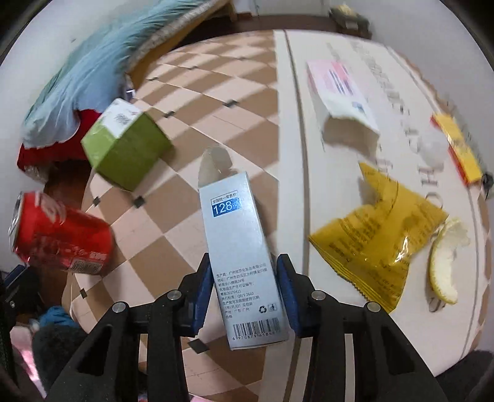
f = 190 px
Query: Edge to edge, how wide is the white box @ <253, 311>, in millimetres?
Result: 33 mm
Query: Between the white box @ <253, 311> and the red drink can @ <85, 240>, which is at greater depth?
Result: the red drink can
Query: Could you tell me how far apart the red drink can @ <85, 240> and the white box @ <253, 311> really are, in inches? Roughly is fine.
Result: 6 in
